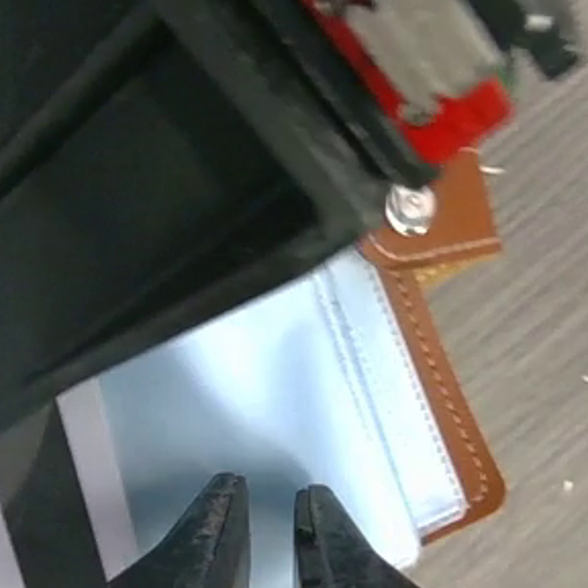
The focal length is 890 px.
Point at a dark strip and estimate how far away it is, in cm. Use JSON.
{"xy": [31, 464], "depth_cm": 13.9}
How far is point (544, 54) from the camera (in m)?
0.064
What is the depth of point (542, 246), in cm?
17.8
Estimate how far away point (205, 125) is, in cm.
8.1
